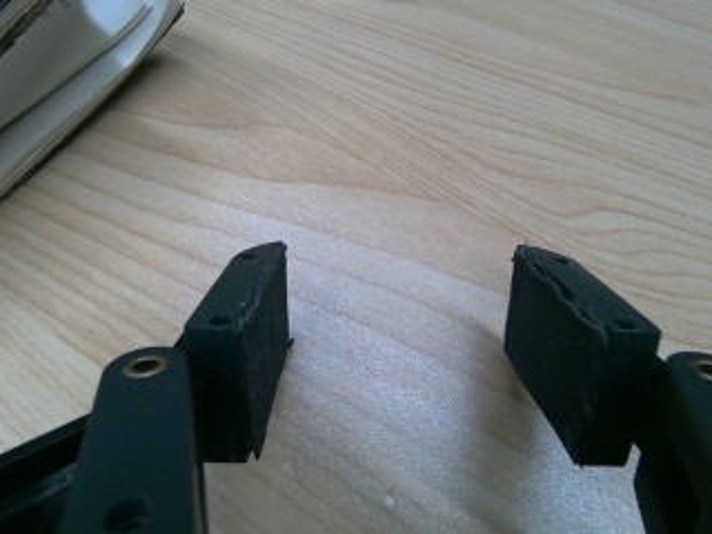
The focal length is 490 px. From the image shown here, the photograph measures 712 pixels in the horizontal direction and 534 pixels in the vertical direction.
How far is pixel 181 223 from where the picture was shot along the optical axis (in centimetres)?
12.7

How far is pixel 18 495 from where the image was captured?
5.6cm

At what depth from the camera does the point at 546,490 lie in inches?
3.61

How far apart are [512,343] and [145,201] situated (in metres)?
0.10

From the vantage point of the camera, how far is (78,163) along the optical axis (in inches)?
5.44

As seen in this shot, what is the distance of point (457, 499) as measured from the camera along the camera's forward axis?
0.296ft

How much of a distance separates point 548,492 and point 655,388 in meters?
0.04

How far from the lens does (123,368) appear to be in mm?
61

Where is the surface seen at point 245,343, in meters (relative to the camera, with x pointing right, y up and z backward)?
(-0.015, -0.010, -0.064)

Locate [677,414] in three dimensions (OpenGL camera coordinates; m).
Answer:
(0.040, -0.018, -0.059)

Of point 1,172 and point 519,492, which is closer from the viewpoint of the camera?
point 519,492

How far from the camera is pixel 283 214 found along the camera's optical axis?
130mm

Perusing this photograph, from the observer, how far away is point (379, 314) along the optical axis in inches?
4.45

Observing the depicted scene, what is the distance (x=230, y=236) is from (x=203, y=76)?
0.07 m

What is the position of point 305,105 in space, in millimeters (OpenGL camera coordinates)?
(-16, 52, -157)

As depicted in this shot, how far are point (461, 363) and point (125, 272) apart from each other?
0.08 metres

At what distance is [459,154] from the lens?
14.6cm

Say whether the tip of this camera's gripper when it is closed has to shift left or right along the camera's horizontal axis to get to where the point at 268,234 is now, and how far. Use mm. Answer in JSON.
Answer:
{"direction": "left", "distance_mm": 32}

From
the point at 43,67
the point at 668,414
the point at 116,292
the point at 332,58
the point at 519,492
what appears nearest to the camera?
the point at 668,414

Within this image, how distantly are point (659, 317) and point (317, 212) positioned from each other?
8.9 cm

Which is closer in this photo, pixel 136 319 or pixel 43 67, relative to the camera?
pixel 136 319

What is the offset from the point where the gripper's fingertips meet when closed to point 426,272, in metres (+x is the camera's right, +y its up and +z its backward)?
(0.008, 0.005, -0.008)

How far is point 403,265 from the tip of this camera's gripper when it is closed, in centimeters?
1.1

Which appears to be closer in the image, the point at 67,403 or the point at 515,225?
the point at 67,403

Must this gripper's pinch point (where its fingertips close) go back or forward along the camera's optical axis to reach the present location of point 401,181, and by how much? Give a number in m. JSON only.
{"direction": "forward", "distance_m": 0.026}

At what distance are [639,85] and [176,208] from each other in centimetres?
16.2

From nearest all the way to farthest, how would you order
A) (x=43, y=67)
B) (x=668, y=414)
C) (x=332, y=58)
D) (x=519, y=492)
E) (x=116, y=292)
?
(x=668, y=414)
(x=519, y=492)
(x=116, y=292)
(x=43, y=67)
(x=332, y=58)
